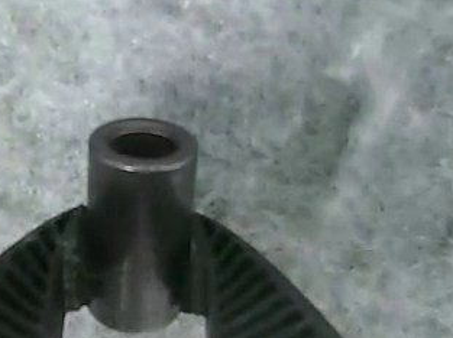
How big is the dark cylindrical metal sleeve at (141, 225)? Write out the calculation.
Actual size ≈ 3.9 cm
Edges: (140, 119), (142, 331)
Size in pixels = √((142 - 140)² + (331 - 119)²) = 212 px
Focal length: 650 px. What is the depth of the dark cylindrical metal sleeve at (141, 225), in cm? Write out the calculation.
Distance from the camera = focal length · actual size / size in pixels = 650 · 3.9 / 212 = 12.0 cm
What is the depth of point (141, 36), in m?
0.135
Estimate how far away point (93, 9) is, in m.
0.134
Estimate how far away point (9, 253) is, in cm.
11.1
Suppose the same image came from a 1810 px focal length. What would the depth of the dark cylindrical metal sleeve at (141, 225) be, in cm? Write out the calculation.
Distance from the camera = focal length · actual size / size in pixels = 1810 · 3.9 / 212 = 33.3 cm
